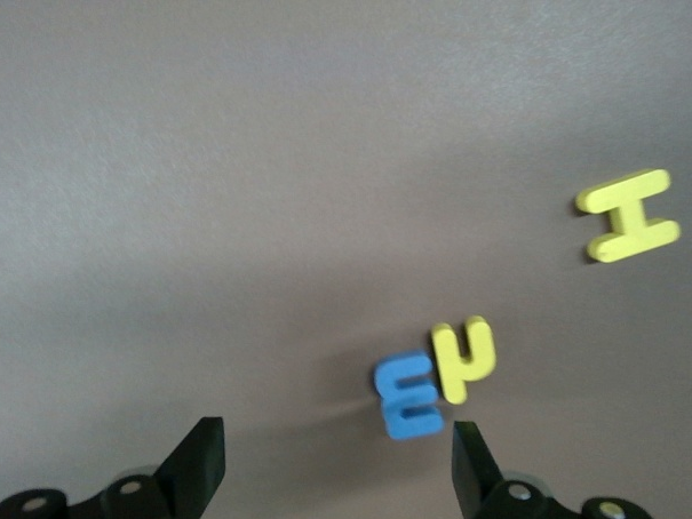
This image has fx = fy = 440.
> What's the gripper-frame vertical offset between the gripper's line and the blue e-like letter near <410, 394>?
up: 0.5 inches
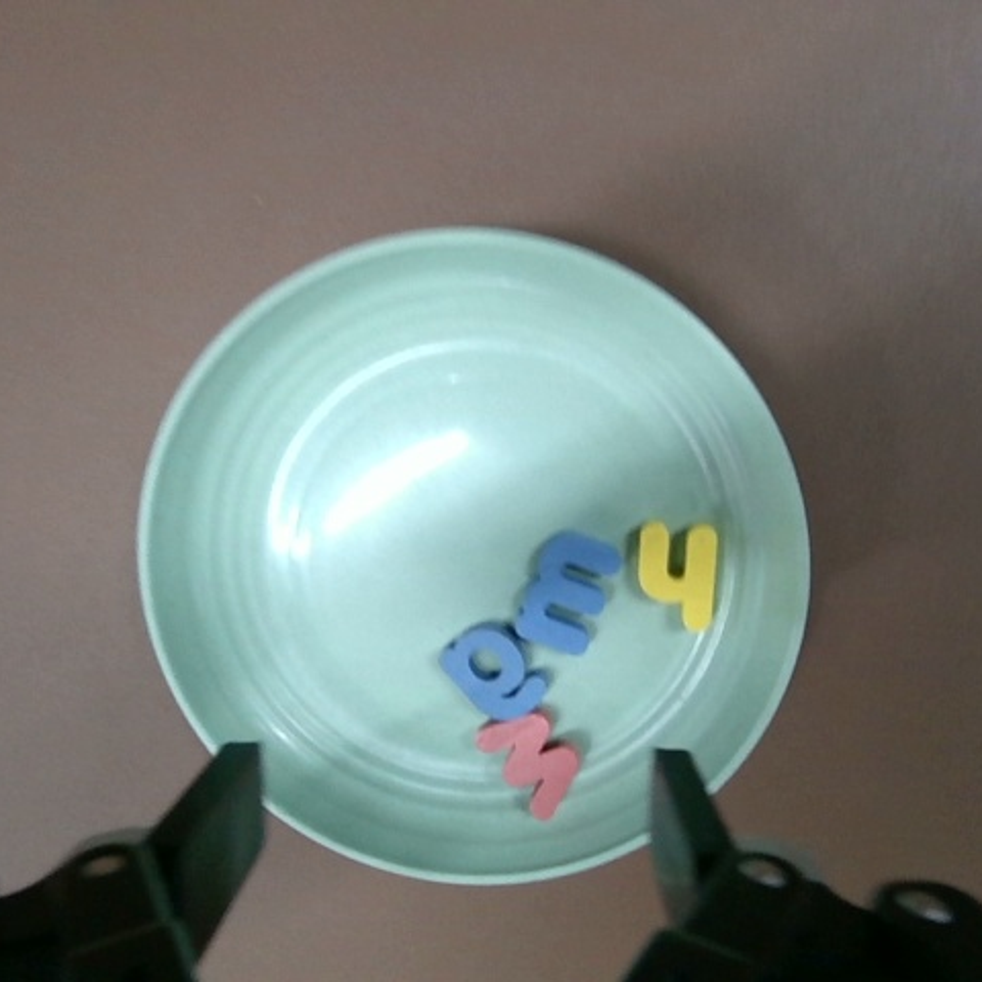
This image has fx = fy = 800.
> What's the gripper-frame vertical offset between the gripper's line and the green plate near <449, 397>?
up: 3.4 inches
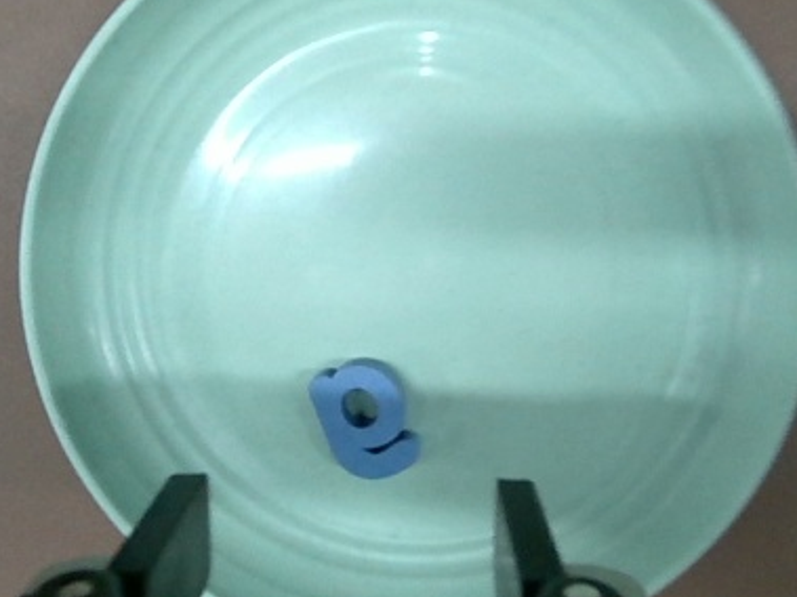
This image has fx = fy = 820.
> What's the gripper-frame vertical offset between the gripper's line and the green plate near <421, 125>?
up: 3.4 inches
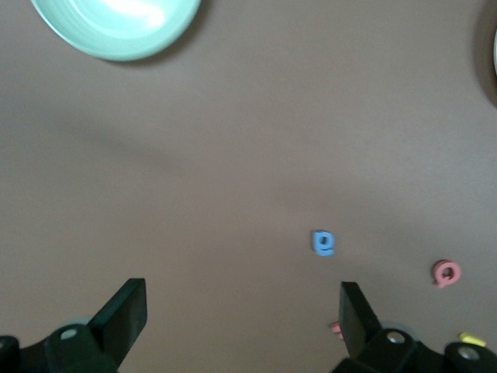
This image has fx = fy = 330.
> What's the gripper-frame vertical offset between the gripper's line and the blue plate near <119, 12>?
up: 9.0 inches
